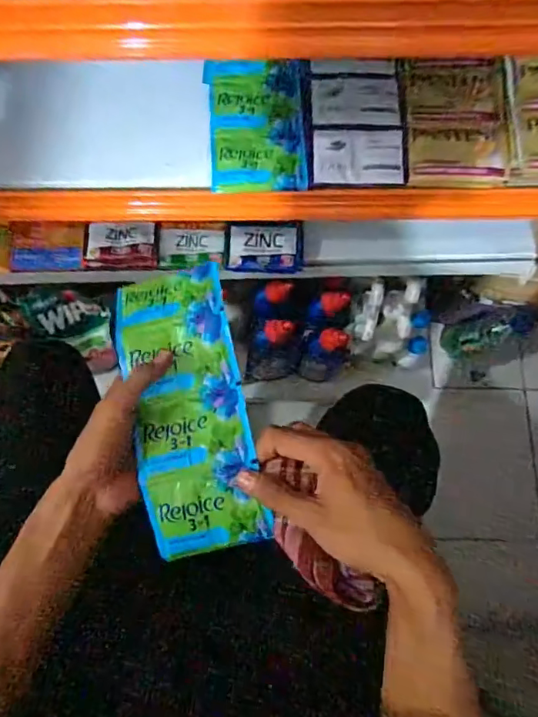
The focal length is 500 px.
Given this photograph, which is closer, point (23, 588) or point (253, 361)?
point (23, 588)

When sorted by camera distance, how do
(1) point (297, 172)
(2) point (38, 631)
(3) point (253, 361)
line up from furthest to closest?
(3) point (253, 361) > (1) point (297, 172) > (2) point (38, 631)

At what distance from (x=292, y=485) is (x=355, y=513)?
47 mm

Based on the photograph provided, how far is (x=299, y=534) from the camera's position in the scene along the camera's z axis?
1.181 ft

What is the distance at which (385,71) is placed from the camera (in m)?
0.561

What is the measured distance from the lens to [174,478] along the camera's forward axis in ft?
1.242

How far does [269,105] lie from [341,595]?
1.542 feet

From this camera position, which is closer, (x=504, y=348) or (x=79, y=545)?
(x=79, y=545)

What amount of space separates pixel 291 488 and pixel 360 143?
0.356m

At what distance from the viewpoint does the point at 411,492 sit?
2.005 feet

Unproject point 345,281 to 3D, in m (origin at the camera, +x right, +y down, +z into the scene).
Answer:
(0.112, -0.111, 0.811)

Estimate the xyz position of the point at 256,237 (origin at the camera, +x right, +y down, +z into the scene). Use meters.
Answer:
(-0.021, -0.147, 0.650)

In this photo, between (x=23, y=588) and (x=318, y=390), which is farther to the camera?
(x=318, y=390)

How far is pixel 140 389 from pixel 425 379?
0.725 m

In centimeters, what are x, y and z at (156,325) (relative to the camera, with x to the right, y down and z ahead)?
(-9.7, -2.5, 41.8)

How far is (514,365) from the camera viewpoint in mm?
961

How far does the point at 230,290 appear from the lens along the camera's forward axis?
0.812 metres

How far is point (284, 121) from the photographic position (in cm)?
54.0

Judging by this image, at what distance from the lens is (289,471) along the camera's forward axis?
0.372m

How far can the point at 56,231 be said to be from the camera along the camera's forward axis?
0.642 metres

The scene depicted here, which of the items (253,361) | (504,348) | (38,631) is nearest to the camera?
(38,631)

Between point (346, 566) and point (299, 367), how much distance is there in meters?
0.533

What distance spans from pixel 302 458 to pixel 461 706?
7.49 inches
